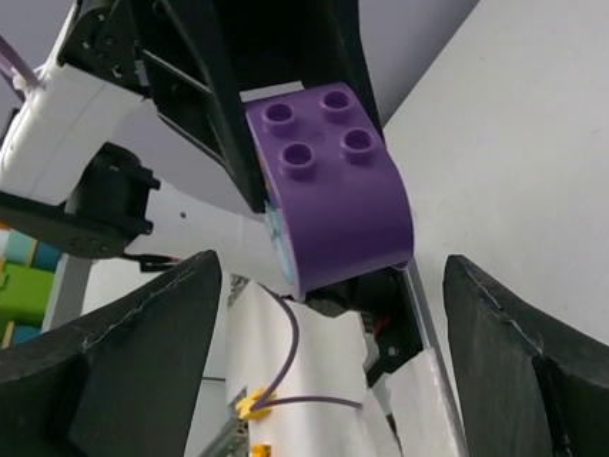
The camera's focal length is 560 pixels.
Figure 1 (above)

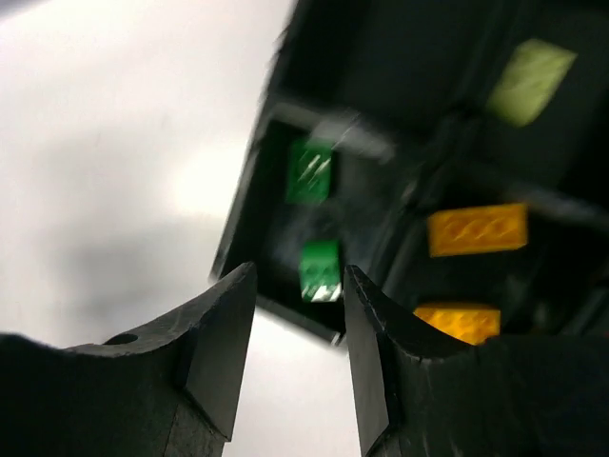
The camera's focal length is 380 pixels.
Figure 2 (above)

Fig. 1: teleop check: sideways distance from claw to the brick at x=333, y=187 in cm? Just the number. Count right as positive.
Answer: 0.1
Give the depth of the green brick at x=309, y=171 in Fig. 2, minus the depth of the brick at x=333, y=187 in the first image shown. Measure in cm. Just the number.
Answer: 16.8
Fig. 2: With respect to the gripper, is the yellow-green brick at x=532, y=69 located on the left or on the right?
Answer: right
